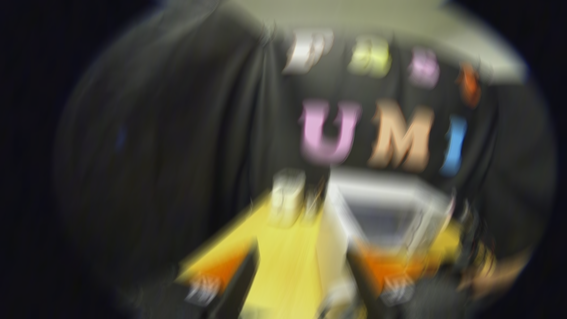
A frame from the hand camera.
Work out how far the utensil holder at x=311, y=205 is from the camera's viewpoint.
694 mm

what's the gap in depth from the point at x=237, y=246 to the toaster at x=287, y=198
193 mm

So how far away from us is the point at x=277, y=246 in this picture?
473 mm

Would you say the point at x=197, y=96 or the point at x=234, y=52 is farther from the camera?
the point at x=234, y=52

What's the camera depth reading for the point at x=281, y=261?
399 mm

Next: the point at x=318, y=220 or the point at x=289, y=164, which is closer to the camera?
the point at x=318, y=220

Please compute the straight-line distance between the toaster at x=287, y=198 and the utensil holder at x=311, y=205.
125 mm

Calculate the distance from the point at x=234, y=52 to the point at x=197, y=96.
372 mm

